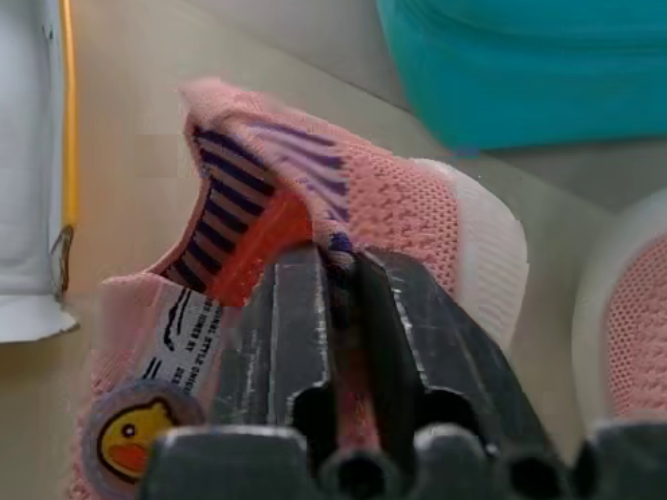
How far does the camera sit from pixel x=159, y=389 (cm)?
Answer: About 10.4 centimeters.
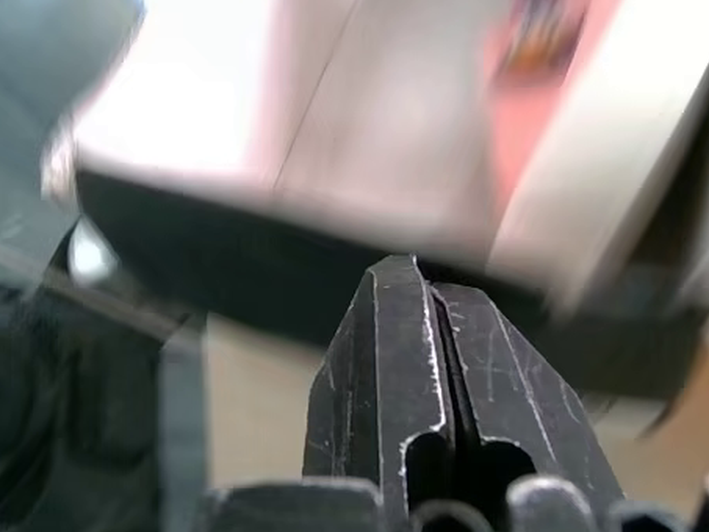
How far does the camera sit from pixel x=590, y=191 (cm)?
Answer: About 10.6 centimeters.
